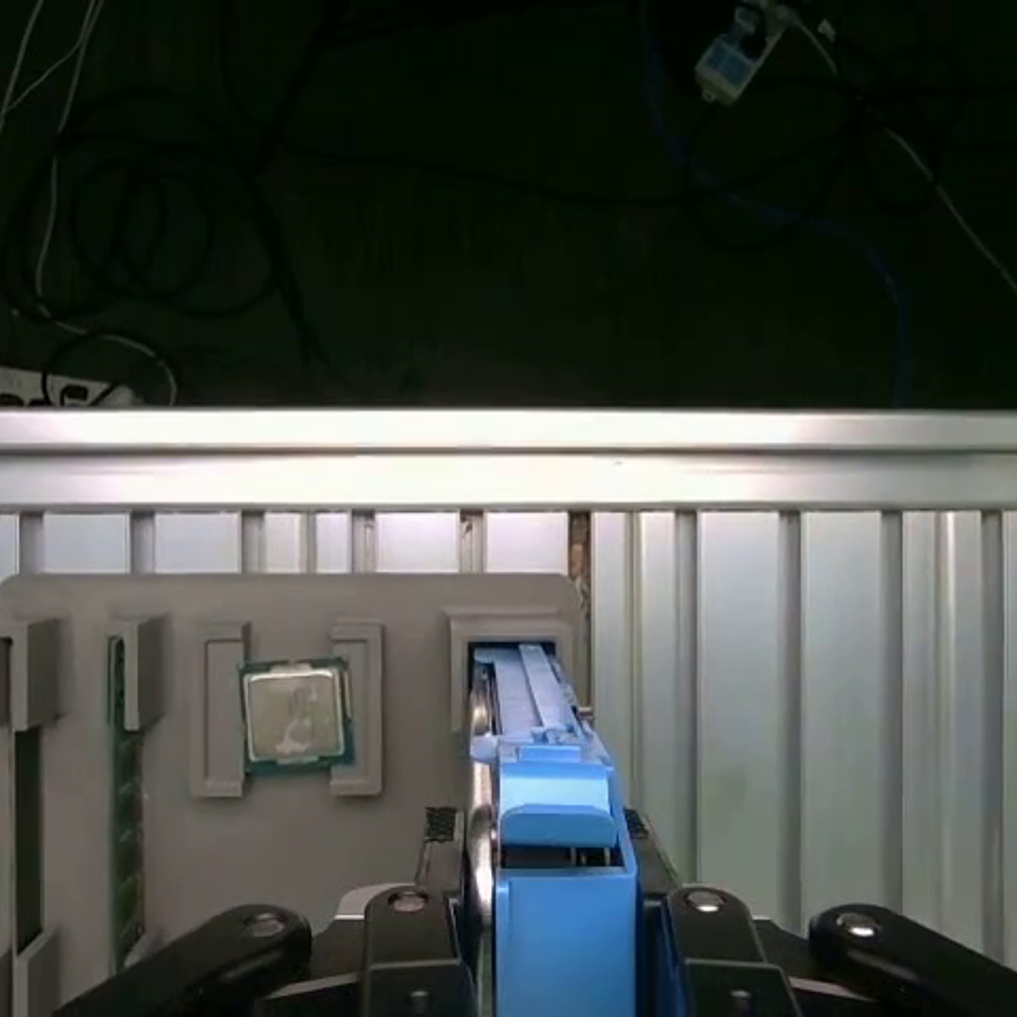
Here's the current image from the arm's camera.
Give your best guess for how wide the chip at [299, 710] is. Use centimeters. 3.5 cm
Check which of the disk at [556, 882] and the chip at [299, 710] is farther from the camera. the chip
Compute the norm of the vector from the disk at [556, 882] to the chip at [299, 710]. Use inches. 7.2 in
